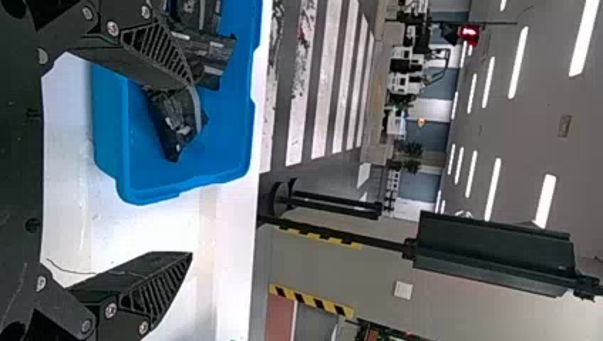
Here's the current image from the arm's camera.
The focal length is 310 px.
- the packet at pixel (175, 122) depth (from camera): 0.38 m
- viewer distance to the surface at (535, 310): 2.12 m
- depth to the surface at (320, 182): 4.08 m
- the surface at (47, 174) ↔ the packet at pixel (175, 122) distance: 0.14 m
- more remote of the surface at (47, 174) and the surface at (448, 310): the surface at (448, 310)
